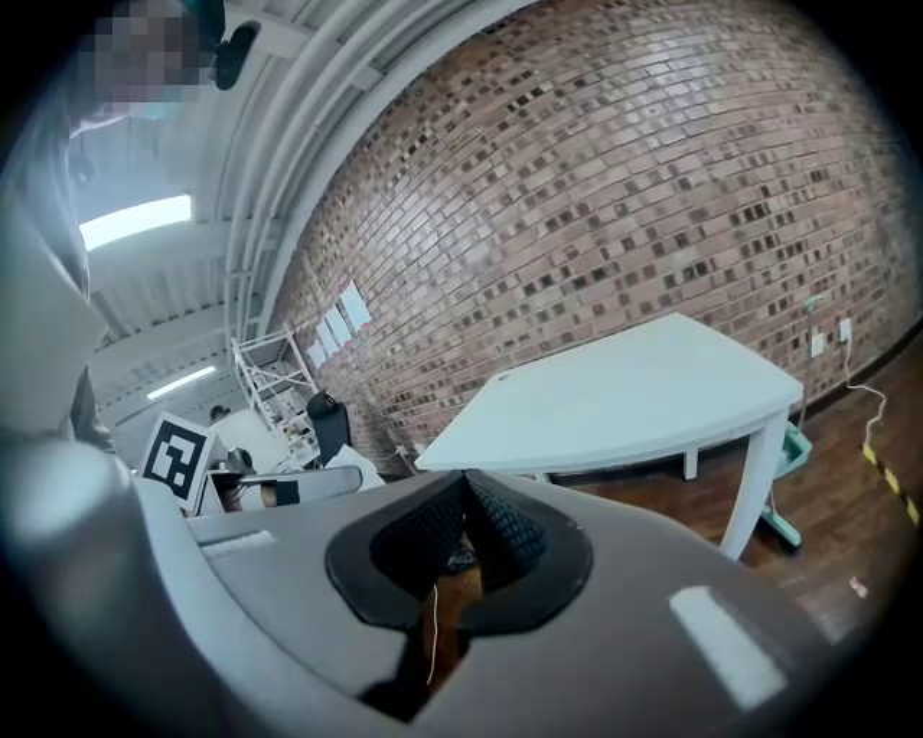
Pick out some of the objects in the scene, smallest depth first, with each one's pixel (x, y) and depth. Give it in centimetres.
1. black office chair: [329, 420]; 131.2 cm
2. white paper sheet: [358, 314]; 137.9 cm

